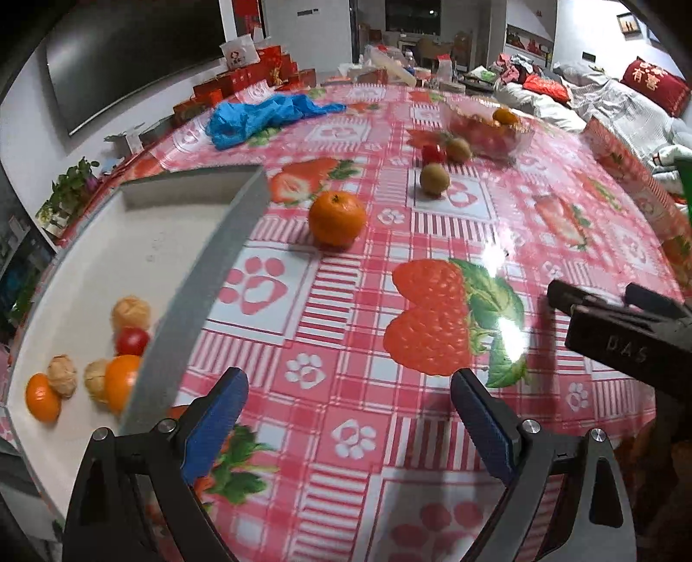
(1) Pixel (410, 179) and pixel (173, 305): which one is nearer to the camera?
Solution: Pixel (173, 305).
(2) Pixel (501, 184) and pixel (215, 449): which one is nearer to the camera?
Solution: Pixel (215, 449).
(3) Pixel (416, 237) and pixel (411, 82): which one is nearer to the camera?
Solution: Pixel (416, 237).
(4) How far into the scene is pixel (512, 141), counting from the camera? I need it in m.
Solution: Around 0.222 metres.
